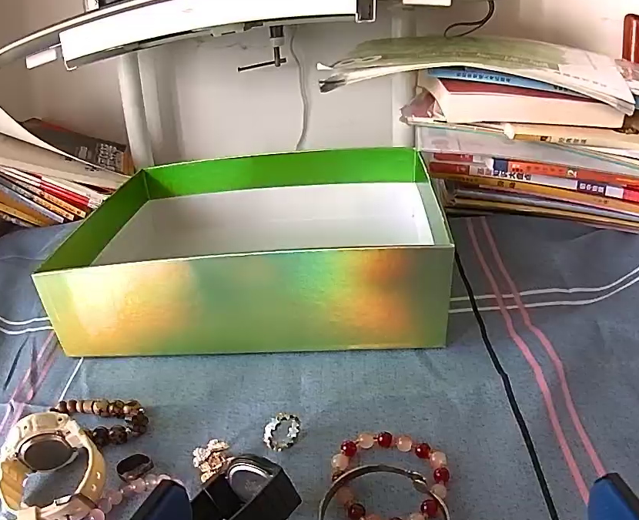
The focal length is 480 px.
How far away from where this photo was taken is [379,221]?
452 mm

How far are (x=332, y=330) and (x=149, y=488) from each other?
0.461 feet

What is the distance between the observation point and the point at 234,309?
0.280m

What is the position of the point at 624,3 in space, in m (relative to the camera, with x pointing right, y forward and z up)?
(0.406, 0.504, 0.396)

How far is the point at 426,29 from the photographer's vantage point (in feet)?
1.675

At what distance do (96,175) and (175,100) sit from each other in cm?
16.8

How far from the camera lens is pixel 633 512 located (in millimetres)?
68

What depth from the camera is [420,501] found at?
19.2cm

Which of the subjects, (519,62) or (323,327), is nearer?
(323,327)

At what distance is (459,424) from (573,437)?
64 mm

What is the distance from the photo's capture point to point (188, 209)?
1.517 feet

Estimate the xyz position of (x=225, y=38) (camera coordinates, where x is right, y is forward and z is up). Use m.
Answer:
(-0.134, 0.587, 0.303)

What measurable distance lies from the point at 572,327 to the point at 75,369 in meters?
0.345

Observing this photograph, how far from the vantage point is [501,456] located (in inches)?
8.18

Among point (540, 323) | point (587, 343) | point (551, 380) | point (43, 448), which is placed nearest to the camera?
point (43, 448)

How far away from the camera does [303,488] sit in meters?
0.206

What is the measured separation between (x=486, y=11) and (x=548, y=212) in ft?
0.964

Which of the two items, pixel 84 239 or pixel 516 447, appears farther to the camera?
pixel 84 239

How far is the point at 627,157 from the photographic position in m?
0.365

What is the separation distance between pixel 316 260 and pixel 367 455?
107 mm

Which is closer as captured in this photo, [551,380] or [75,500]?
[75,500]

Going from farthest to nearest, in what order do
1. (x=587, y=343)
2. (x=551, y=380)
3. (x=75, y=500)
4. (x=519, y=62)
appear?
(x=519, y=62)
(x=587, y=343)
(x=551, y=380)
(x=75, y=500)

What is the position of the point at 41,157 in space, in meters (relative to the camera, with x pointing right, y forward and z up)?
(-0.344, 0.504, 0.139)
